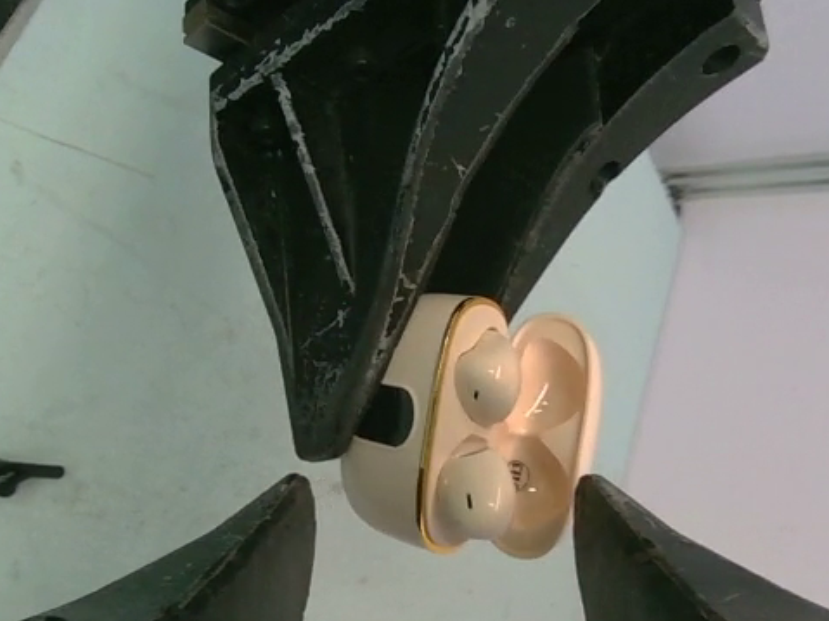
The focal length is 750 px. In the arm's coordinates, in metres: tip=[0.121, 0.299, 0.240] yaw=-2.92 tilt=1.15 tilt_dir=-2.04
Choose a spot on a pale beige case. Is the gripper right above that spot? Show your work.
Pale beige case: pixel (542, 440)
Spot straight below the gripper: (440, 488)
Offset right in the picture ≈ 0.020 m
Offset up in the picture ≈ 0.008 m
Picture right, in the arm's axes = (cos(yaw), sin(yaw)) = (cos(-2.92), sin(-2.92)) = (-0.976, -0.220)
Picture up, in the arm's axes = (-sin(yaw), cos(yaw)) = (0.220, -0.976)
Move = offset right · picture right + offset up · picture up = 0.020 · (-0.976, -0.220) + 0.008 · (0.220, -0.976) = (-0.018, -0.012) m
Goal = tip + move = (0.121, 0.299) + (-0.018, -0.012) = (0.103, 0.287) m
Distance to move = √((-0.018)² + (-0.012)²) = 0.022 m
Lined up (within 0.02 m)? 0.022 ≥ 0.02, so no
